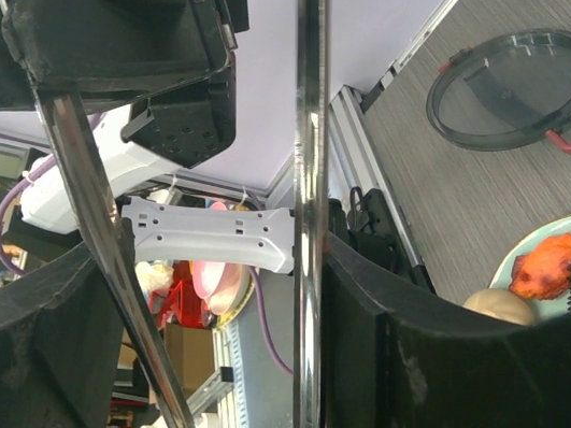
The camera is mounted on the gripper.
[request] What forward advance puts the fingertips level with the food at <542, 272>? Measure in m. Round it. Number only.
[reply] 0.10
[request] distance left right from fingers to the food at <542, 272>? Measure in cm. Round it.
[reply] 27 to the right
